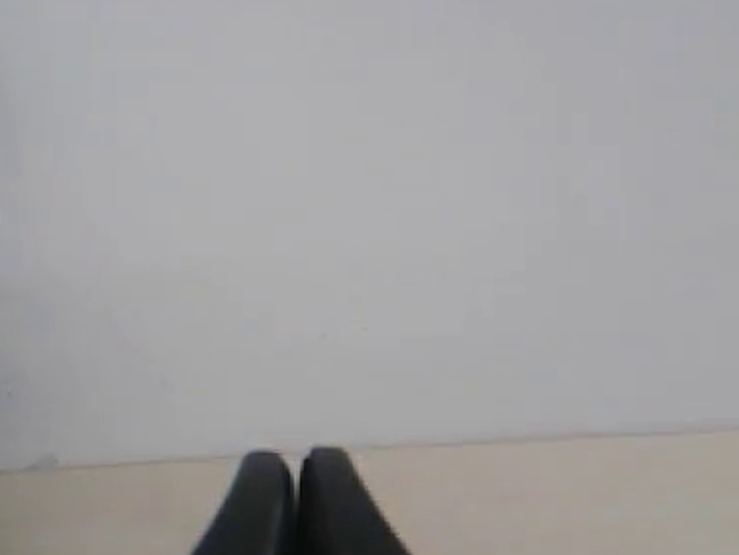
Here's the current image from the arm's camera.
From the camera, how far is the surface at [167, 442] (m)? 0.692 metres
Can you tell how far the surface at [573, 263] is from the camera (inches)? 25.1 inches
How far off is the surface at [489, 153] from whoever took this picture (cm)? 59.6 centimetres
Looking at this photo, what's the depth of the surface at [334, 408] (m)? 0.684 metres
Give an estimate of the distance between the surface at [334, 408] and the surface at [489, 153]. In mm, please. 214 millimetres
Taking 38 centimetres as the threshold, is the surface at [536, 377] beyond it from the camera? yes
